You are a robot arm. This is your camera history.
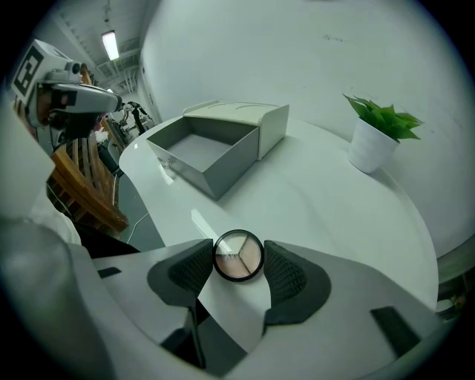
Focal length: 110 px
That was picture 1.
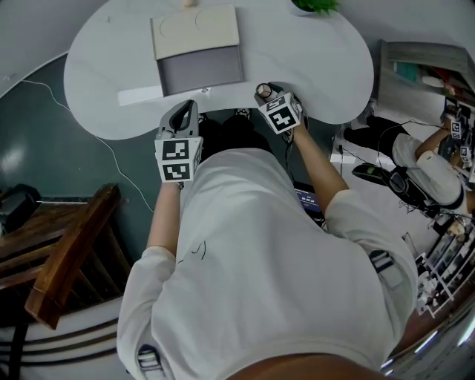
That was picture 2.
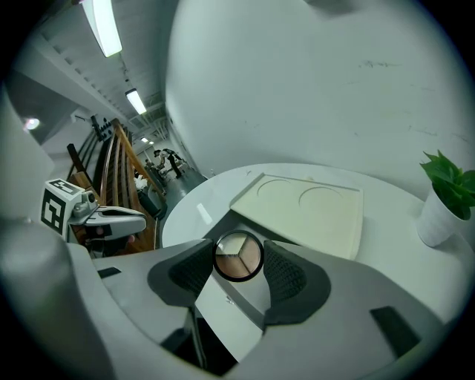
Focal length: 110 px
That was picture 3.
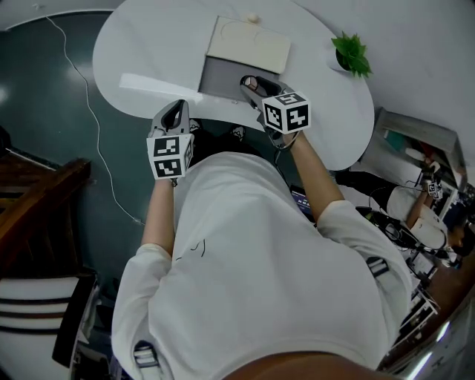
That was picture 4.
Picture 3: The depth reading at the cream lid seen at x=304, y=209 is 17cm.
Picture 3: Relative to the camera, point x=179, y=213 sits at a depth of 44cm.
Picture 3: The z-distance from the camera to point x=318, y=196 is 18cm.
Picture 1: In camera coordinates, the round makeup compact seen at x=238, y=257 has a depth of 10cm.
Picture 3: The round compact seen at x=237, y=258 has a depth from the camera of 10cm.
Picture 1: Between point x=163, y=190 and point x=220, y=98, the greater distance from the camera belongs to point x=220, y=98.
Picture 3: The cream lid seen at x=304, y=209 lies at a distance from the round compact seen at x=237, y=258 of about 14cm.
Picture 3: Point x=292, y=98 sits 30cm from the camera.
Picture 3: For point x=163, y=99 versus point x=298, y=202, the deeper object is point x=163, y=99.
